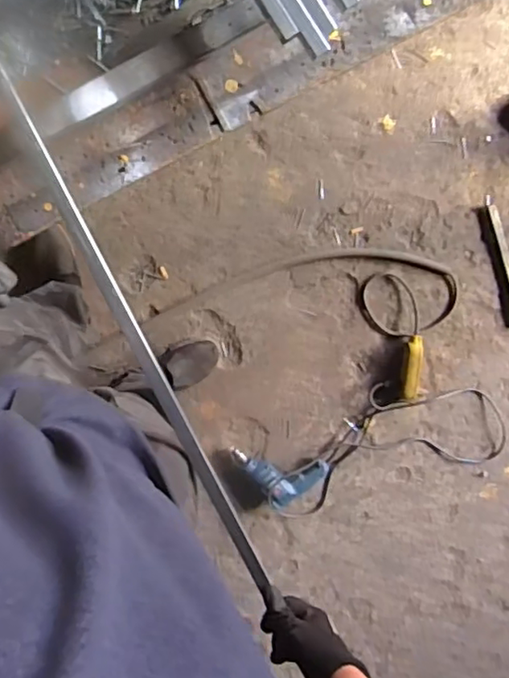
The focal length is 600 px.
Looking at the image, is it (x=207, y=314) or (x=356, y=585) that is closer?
(x=207, y=314)

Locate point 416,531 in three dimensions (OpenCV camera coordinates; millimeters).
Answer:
(429, 508, 1748)

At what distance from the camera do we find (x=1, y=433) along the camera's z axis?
459mm

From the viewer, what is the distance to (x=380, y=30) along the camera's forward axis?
80.0 centimetres

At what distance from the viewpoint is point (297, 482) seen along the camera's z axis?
1.640m

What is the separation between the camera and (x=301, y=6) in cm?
67.6

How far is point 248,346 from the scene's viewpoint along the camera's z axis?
1572mm

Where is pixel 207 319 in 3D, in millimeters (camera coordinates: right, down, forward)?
(-128, -58, 1540)

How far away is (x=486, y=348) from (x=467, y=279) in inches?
7.68

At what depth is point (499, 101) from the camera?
1.554m

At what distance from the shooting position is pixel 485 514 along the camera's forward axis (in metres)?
1.761

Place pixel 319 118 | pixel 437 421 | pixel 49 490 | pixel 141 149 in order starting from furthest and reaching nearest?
pixel 437 421, pixel 319 118, pixel 141 149, pixel 49 490

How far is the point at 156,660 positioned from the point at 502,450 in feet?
5.309

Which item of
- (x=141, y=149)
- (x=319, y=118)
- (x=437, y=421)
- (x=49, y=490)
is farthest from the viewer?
(x=437, y=421)

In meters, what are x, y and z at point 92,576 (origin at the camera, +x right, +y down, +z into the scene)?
(-0.078, 0.110, 0.290)

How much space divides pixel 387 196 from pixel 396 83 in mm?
289

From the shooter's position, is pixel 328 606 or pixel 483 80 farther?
pixel 328 606

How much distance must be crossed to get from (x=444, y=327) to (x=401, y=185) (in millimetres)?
398

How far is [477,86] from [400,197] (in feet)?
1.154

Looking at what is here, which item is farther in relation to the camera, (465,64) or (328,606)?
(328,606)

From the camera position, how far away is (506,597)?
183.4 cm

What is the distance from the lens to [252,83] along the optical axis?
783 millimetres

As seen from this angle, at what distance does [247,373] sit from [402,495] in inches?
21.50
